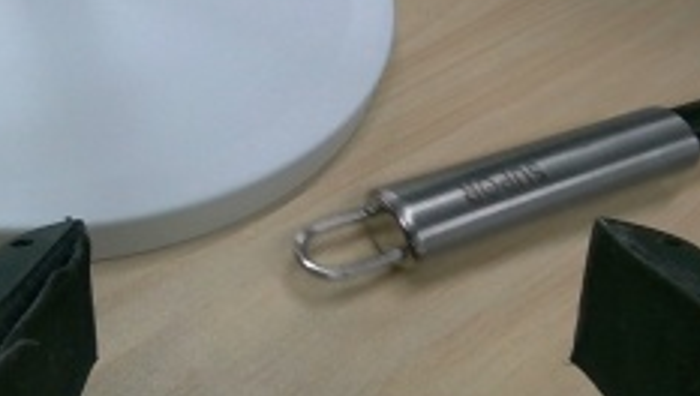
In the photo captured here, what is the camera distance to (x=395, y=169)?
172 millimetres

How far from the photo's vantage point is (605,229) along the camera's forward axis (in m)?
0.094

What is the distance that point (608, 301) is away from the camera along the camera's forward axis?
0.306 ft

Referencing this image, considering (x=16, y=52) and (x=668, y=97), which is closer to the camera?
(x=16, y=52)

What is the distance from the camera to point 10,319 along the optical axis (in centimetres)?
6.7

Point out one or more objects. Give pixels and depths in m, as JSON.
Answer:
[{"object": "thick brushed handle", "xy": [539, 178], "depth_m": 0.165}]

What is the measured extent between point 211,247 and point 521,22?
149 millimetres

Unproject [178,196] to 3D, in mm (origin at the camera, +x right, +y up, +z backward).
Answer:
(-35, 0, -132)

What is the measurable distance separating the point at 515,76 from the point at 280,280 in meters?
0.114

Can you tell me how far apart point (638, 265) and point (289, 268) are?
2.97 inches

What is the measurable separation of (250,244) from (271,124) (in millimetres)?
30

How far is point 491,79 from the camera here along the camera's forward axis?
21.0 cm

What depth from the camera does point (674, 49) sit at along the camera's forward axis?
0.256m

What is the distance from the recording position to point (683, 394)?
0.079m

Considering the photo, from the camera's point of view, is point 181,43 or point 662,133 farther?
point 662,133

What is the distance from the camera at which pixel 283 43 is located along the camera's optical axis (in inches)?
6.81

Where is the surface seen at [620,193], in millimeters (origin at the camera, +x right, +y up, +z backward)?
(71, 1, -184)

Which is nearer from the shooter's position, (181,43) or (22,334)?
(22,334)
